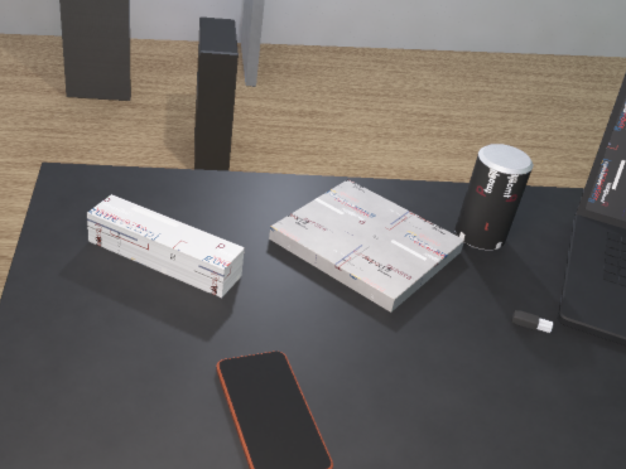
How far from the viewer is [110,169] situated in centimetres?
100.0

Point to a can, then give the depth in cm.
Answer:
[492,196], 91.5 cm

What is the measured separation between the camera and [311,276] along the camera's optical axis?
87.8 cm

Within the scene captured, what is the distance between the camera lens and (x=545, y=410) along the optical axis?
760 mm

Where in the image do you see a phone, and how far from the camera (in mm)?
(273, 420), 691 mm

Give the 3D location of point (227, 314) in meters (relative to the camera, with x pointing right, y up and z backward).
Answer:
(-0.092, -0.086, -0.807)

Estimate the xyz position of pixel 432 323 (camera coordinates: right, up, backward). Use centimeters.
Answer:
(13.2, -9.9, -84.1)

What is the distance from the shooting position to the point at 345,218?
0.946 meters

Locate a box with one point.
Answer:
(165, 245)

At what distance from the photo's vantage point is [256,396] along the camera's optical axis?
71.1cm

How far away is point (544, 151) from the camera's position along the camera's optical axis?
8.752 ft

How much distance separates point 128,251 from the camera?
85.2cm

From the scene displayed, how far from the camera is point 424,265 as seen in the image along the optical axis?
0.891 meters
